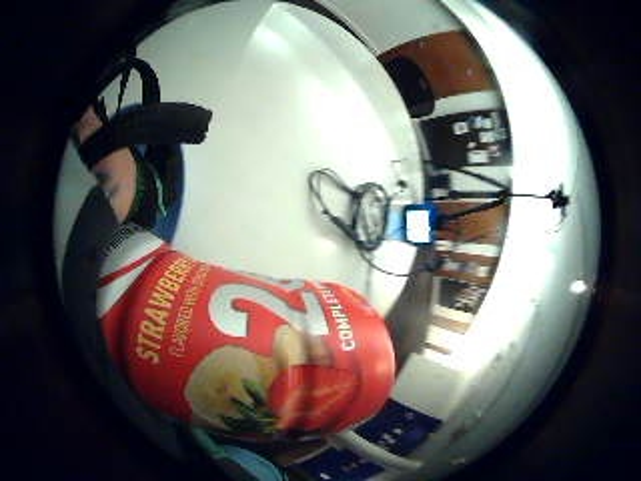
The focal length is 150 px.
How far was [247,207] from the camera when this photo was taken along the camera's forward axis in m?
0.20

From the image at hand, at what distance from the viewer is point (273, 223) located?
0.24m

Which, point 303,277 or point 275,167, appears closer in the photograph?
point 275,167

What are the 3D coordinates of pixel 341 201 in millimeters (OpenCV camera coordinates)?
(38, -72, 353)

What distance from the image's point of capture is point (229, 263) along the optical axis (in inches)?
7.56

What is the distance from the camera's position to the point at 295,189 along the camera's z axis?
26.0 cm

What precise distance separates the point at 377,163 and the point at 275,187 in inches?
15.25

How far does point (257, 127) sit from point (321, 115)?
159mm

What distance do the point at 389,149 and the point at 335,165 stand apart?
36.1 cm

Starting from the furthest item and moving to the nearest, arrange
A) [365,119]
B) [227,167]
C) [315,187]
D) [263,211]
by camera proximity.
1. [365,119]
2. [315,187]
3. [263,211]
4. [227,167]

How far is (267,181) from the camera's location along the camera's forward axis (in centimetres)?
22.0

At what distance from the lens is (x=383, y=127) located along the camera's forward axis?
49.3cm

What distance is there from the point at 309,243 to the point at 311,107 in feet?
0.93

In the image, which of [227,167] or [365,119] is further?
[365,119]

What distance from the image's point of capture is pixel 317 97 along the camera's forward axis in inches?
10.23

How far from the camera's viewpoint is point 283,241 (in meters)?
0.26

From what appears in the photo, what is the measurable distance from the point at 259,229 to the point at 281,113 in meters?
0.20

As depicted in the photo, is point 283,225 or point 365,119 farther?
point 365,119

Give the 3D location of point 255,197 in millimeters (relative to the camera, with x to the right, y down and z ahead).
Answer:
(-104, -51, 210)

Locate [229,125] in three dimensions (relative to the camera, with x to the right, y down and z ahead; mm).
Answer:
(-135, -150, 159)

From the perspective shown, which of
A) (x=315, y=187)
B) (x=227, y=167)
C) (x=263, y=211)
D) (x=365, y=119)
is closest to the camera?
(x=227, y=167)

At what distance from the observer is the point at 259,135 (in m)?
0.20

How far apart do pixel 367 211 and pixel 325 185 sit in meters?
0.17
